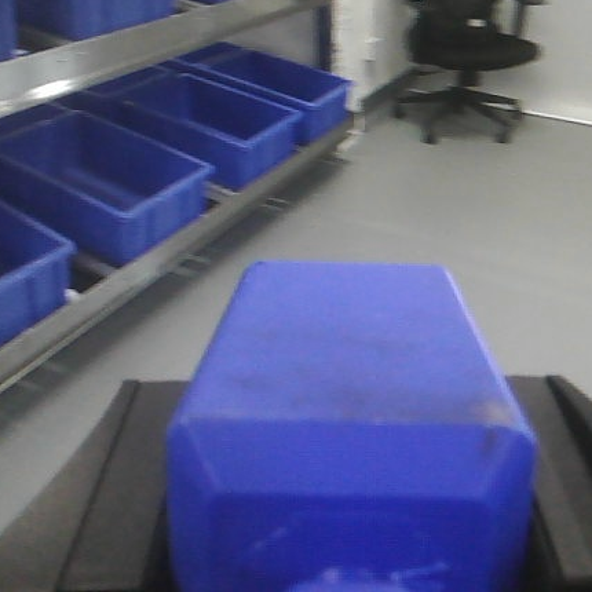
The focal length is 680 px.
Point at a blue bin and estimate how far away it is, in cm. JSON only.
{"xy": [350, 448], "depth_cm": 7.4}
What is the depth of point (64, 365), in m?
1.649
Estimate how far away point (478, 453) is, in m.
0.073
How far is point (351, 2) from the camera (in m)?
2.954
